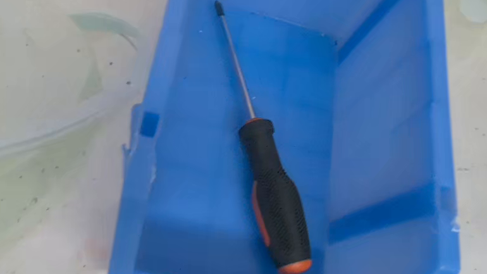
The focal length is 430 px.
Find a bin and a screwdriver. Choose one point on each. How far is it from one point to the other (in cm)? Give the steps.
Bin: pixel (390, 103), depth ≈ 25.7 cm
Screwdriver: pixel (271, 195), depth ≈ 27.3 cm
Difference in the image plane ≈ 8.8 cm
Depth difference = 27.3 − 25.7 = 1.6 cm
Distance = √(difference in the image plane² + depth difference²) = √(8.8² + 1.6²) = 8.9 cm
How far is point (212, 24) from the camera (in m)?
0.343
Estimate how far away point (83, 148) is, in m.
0.291
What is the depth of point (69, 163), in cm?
28.6
